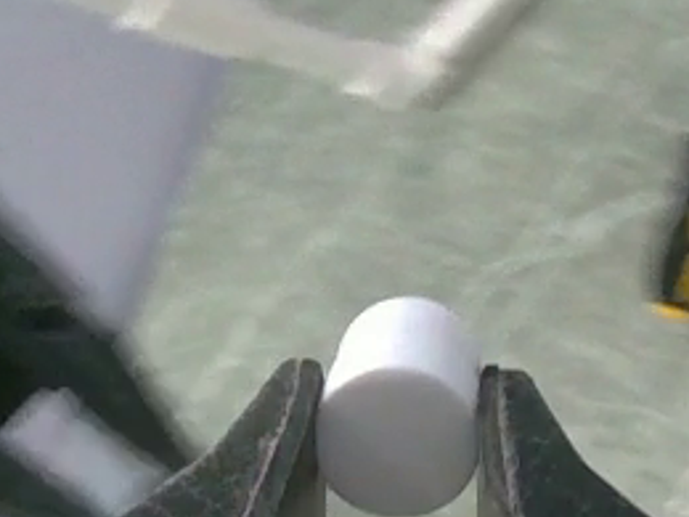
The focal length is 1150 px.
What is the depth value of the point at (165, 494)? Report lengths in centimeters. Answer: About 10.1 centimeters.
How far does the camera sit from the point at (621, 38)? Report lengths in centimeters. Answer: Its depth is about 57.4 centimeters.
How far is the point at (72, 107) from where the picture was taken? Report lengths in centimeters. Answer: Somewhere near 84.5 centimeters.
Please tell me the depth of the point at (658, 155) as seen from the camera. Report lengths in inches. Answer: I'd say 21.3 inches.
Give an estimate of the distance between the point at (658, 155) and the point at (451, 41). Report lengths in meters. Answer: Looks like 0.153 meters.
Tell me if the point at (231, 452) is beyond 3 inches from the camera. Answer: Yes
